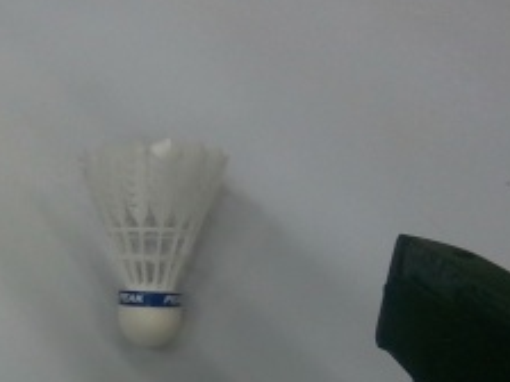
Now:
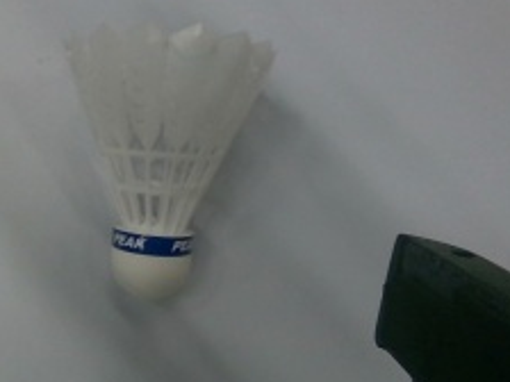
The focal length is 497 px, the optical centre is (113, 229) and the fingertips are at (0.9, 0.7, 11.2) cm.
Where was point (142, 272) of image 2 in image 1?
[141, 322]
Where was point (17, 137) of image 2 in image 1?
[40, 229]
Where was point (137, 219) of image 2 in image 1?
[136, 280]
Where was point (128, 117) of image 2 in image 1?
[125, 203]
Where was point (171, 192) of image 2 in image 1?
[161, 257]
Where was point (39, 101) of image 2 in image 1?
[58, 202]
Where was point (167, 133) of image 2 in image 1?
[154, 212]
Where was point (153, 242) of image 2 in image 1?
[150, 296]
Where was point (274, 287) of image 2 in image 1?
[252, 337]
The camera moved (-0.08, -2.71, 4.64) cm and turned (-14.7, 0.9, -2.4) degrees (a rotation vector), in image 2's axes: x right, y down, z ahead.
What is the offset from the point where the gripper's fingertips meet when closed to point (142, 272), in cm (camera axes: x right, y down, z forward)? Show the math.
Same point in image 1: (141, 322)
Lens distortion: small
Without the rotation = (141, 322) rotated by (14.7, -0.9, 2.4) degrees = (132, 194)
Shift in y = 194 - 272 = -78 px
Pixels from centre = 194 - 229 = -35 px
Depth = (focal length * move down - pixels from centre * move ahead) / shift = (497 * (-2.71) - (-35) * 4.64) / (-78) = (-1346.87 - (-162.4)) / (-78) = -1184.47 / (-78) = 15.2 cm
Right of the camera = (x - centre x) * depth / focal length = (142 - 113) * 15.2 / 497 = 0.9 cm
Down from the camera = (y - centre y) * depth / focal length = (272 - 229) * 15.2 / 497 = 1.3 cm
Offset = (right, down, depth) - fingertips = (0.9, 1.3, 15.2) - (0.9, 0.7, 11.2) = (0.0, 0.6, 4.0) cm
Would closing now pinch that exact spot? no
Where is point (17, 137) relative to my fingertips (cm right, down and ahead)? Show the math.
Same point in image 1: (40, 229)
Lens distortion: small
Without the rotation = (40, 229) rotated by (14.7, -0.9, 2.4) degrees = (32, 95)
Shift in y = 95 - 137 = -42 px
Pixels from centre = 95 - 229 = -134 px
Depth = (focal length * move down - pixels from centre * move ahead) / shift = (497 * (-2.71) - (-134) * 4.64) / (-42) = (-1346.87 - (-621.76)) / (-42) = -725.11 / (-42) = 17.3 cm
Right of the camera = (x - centre x) * depth / focal length = (17 - 113) * 17.3 / 497 = -3.3 cm
Down from the camera = (y - centre y) * depth / focal length = (137 - 229) * 17.3 / 497 = -3.2 cm
Offset = (right, down, depth) - fingertips = (-3.3, -3.2, 17.3) - (0.9, 0.7, 11.2) = (-4.2, -3.9, 6.1) cm
Would closing now pinch that exact spot? no
